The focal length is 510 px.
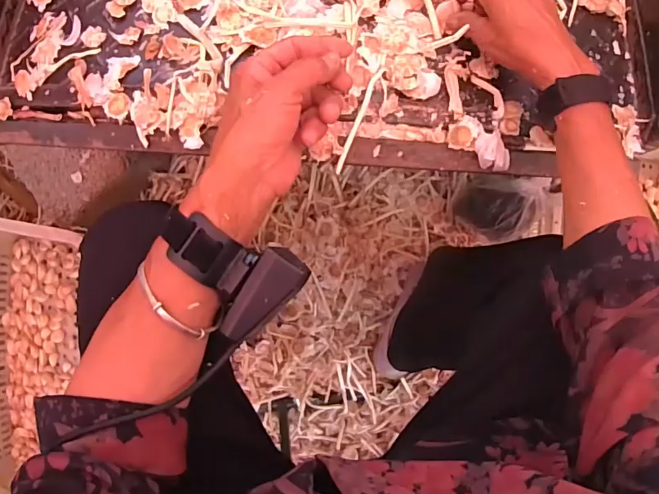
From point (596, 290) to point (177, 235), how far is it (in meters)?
0.27

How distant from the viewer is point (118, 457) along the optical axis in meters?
0.28

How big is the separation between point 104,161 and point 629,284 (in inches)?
22.70

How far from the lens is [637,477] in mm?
215

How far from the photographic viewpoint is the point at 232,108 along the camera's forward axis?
0.31 metres

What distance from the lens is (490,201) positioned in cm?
63.3

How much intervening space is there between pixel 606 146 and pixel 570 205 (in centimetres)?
5.0

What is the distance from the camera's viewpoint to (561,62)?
0.31m

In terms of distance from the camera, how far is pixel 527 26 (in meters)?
0.32

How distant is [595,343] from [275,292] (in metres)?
0.21

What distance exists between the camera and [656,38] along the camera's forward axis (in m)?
0.37

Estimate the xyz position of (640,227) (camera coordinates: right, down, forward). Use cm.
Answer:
(20.6, -0.8, 29.1)

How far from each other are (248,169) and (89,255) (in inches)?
6.00

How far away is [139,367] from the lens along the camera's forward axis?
0.966 ft

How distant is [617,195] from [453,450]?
9.12 inches

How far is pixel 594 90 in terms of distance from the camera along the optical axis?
0.31 meters

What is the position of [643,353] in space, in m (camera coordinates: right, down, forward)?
(0.196, 0.075, 0.274)

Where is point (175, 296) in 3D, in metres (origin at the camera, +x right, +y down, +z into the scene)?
(-0.096, 0.032, 0.303)
